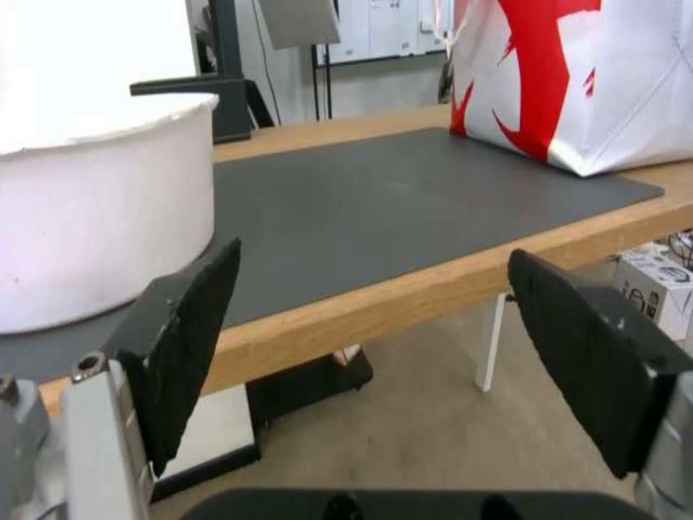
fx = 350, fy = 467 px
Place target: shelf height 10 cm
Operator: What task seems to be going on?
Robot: A gripper working at a table, perhaps moving items
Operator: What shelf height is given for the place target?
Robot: 10 cm
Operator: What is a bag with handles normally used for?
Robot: It is used for carrying things such as shopping.
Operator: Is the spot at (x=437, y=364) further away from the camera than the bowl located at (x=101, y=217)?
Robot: yes
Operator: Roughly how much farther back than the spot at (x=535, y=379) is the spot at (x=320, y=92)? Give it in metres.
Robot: 1.700
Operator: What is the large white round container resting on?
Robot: The dark grey mat
